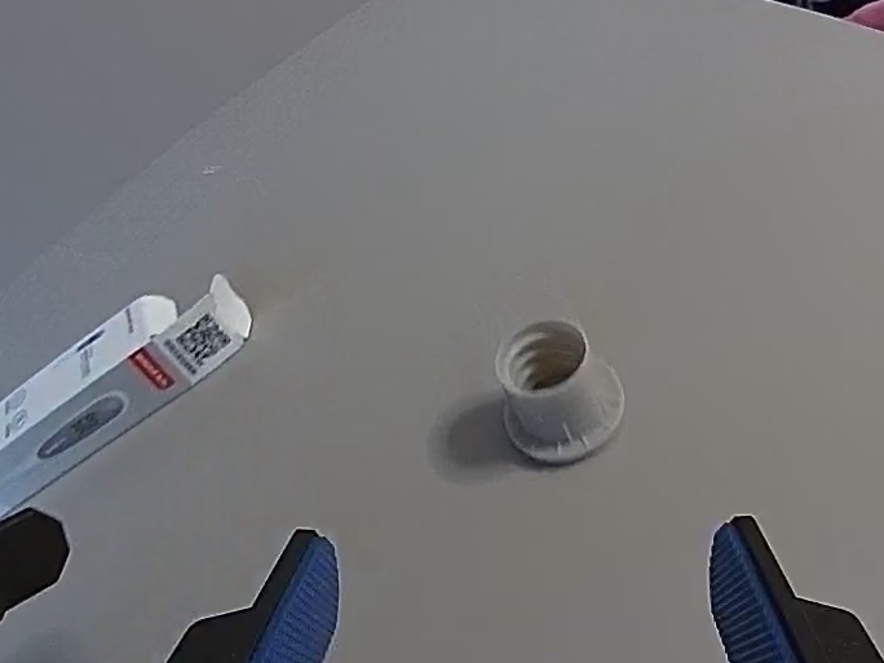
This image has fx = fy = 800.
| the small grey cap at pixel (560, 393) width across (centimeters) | 3.0 |
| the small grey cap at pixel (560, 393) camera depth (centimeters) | 18.9 |
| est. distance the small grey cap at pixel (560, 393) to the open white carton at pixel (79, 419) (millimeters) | 181 |
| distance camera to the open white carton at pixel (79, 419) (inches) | 10.0 |
